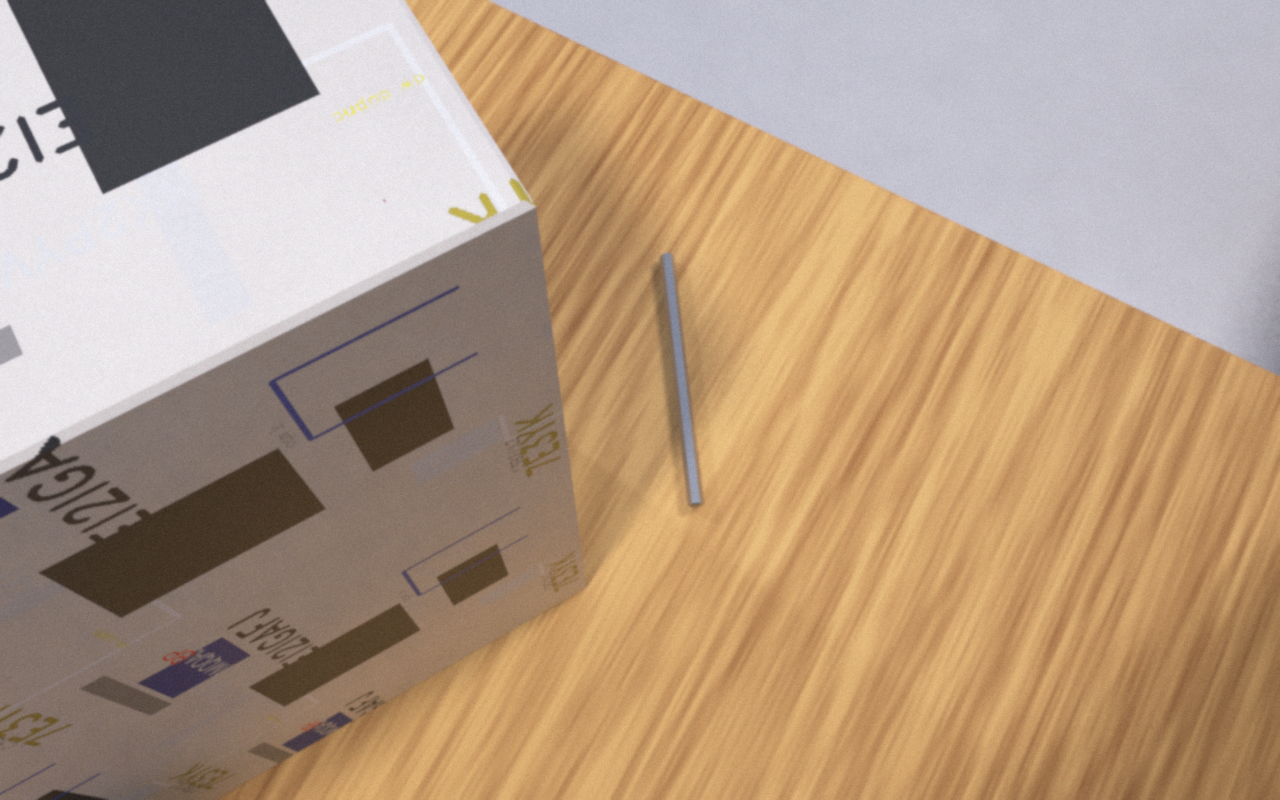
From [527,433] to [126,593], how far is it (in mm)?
56

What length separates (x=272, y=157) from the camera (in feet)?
0.405

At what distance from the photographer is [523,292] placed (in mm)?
137

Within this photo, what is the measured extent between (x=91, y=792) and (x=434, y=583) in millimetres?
66

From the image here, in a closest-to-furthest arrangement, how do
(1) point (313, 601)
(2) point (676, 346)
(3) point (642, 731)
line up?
(1) point (313, 601) < (3) point (642, 731) < (2) point (676, 346)

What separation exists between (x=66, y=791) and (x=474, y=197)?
0.449ft

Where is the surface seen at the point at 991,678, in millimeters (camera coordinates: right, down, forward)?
(76, 60, 270)

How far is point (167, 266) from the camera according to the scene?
119 millimetres

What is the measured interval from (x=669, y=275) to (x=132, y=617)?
0.172 metres

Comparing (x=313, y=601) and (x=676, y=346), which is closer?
(x=313, y=601)

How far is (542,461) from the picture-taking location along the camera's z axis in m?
0.188

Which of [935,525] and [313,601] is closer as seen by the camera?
[313,601]

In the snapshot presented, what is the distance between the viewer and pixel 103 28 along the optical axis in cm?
12.9

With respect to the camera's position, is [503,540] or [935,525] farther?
[935,525]

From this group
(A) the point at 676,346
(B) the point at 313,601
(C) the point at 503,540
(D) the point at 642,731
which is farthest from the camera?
(A) the point at 676,346

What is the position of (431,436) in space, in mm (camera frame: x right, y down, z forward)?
(-26, 5, 157)

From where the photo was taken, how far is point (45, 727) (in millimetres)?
171

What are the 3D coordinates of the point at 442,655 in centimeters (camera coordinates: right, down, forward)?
(-4.1, 5.3, 25.8)

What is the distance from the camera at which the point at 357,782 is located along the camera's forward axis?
261 millimetres

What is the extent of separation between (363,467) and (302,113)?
47 millimetres

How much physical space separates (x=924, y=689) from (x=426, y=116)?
0.189 meters

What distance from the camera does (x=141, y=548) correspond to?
14.0 cm

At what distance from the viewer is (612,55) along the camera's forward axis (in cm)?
146.3
